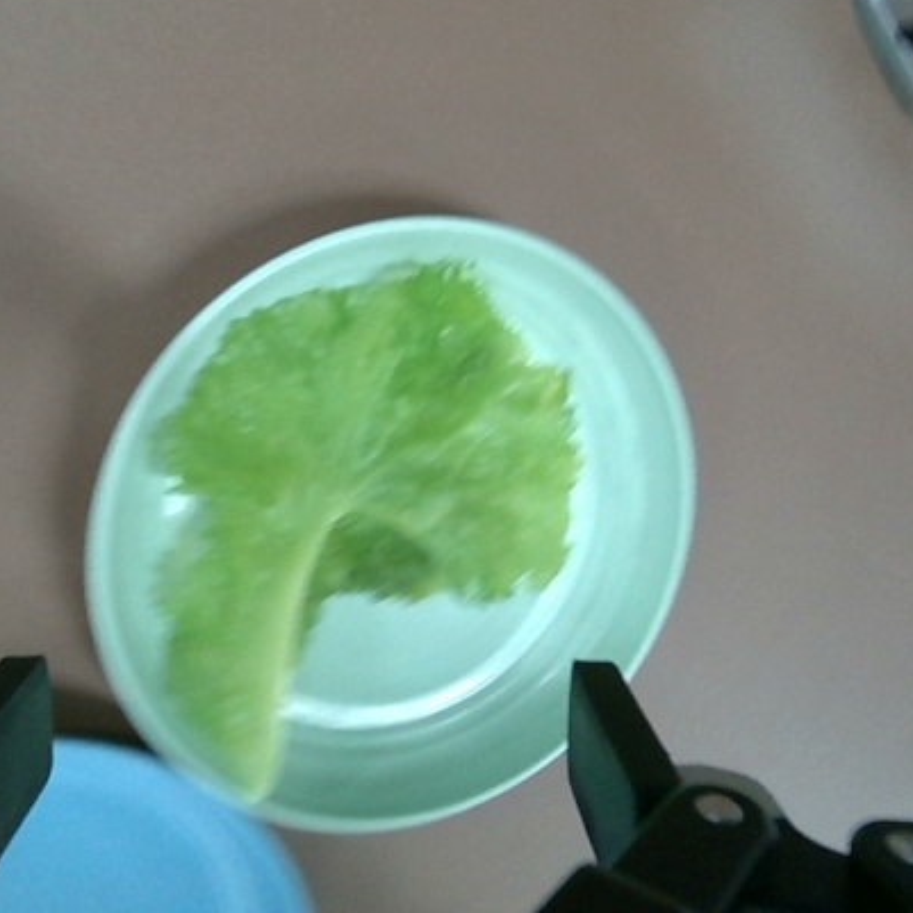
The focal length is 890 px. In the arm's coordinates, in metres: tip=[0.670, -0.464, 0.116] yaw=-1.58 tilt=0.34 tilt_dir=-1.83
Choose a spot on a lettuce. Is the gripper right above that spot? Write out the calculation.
Lettuce: pixel (369, 481)
Spot straight below the gripper: (213, 528)
Gap right in the image ≈ 0.048 m
Gap up in the image ≈ 0.011 m
Image right, in the arm's axes = (cos(yaw), sin(yaw)) = (cos(-1.58), sin(-1.58)) = (-0.009, -1.000)
Image up, in the arm's axes = (-sin(yaw), cos(yaw)) = (1.000, -0.009)
Move = gap right × image right + gap up × image up = 0.048 × (-0.009, -1.000) + 0.011 × (1.000, -0.009) = (0.011, -0.048) m
Goal = tip + move = (0.670, -0.464) + (0.011, -0.048) = (0.681, -0.512) m
Length of the move = √(0.011² + (-0.048)²) = 0.049 m
Lined up (within 0.02 m)? 0.049 ≥ 0.02, so no
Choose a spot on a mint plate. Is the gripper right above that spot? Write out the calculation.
Mint plate: pixel (631, 574)
Spot straight below the gripper: (213, 528)
Gap right in the image ≈ 0.146 m
Gap up in the image ≈ -0.035 m
Image right, in the arm's axes = (cos(yaw), sin(yaw)) = (cos(-1.58), sin(-1.58)) = (-0.009, -1.000)
Image up, in the arm's axes = (-sin(yaw), cos(yaw)) = (1.000, -0.009)
Move = gap right × image right + gap up × image up = 0.146 × (-0.009, -1.000) + (-0.035) × (1.000, -0.009) = (-0.036, -0.146) m
Goal = tip + move = (0.670, -0.464) + (-0.036, -0.146) = (0.634, -0.610) m
Length of the move = √((-0.036)² + (-0.146)²) = 0.150 m
Lined up (within 0.02 m)? 0.150 ≥ 0.02, so no
